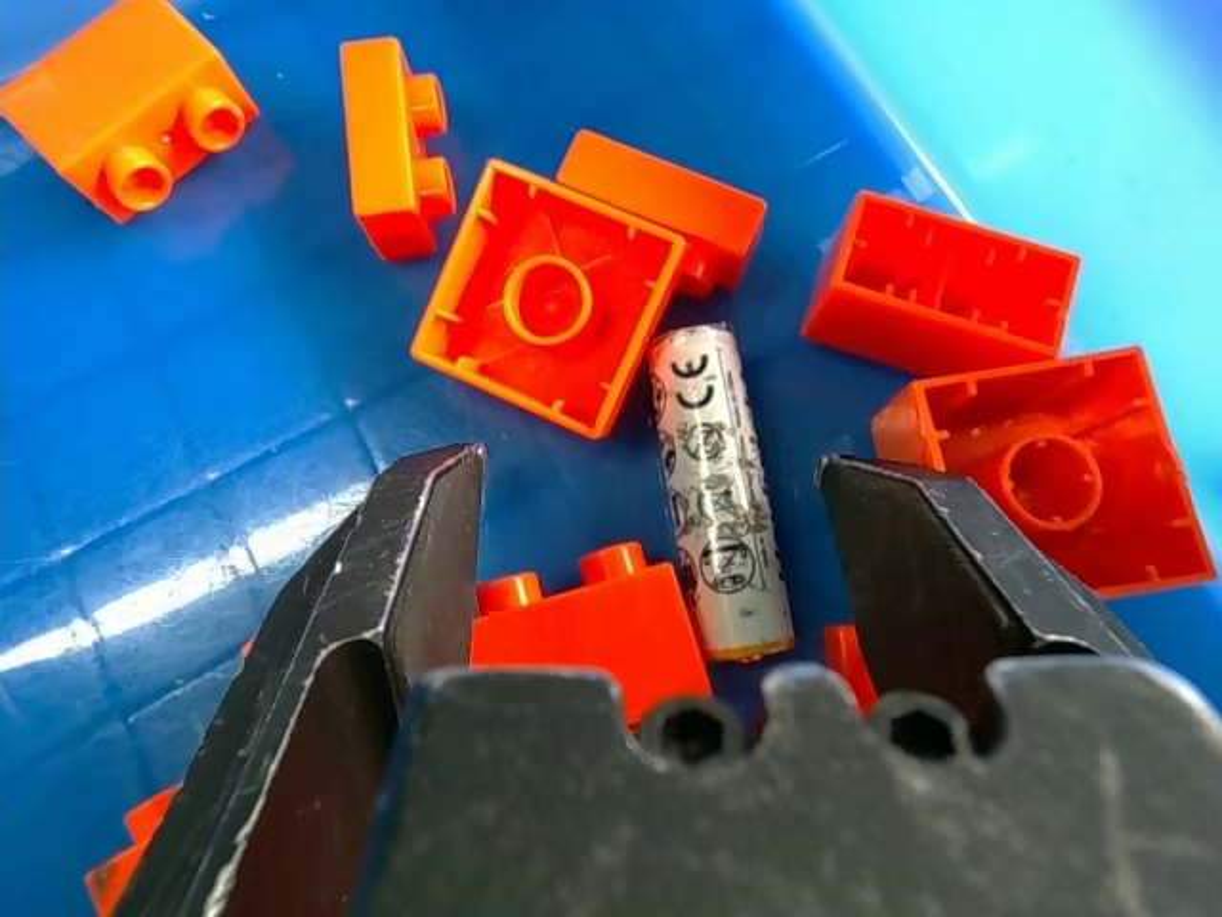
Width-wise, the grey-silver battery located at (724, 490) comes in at 1.6 centimetres.
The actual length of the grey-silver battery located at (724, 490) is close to 5.5 centimetres.
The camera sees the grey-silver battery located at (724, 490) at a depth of 12.2 centimetres.
